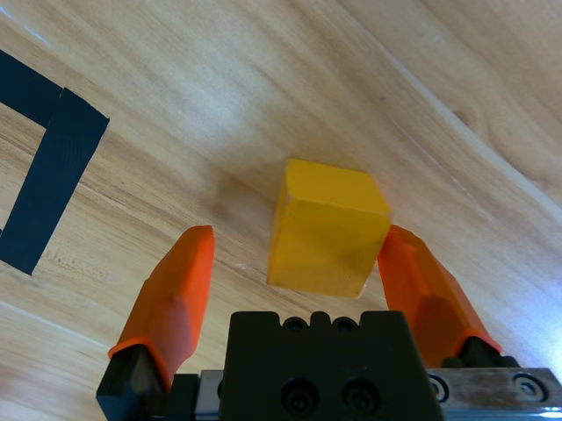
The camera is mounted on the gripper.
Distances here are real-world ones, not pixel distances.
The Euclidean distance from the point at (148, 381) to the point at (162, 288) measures 0.03 m.
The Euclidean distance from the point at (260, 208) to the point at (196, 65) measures 0.07 m.
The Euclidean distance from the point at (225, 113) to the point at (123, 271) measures 0.10 m.
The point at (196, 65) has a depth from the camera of 0.13 m.
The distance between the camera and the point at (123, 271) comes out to 0.18 m.
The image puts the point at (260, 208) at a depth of 0.16 m.
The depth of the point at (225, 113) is 0.14 m.
